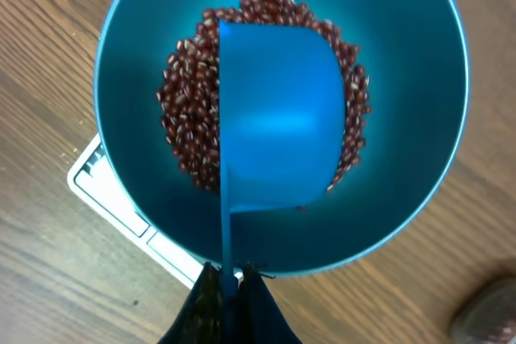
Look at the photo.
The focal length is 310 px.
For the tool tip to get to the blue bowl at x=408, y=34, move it 8.4 centimeters to the right, 6.9 centimeters up and 9.6 centimeters forward.
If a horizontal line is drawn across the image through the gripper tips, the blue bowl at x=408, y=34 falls above it.
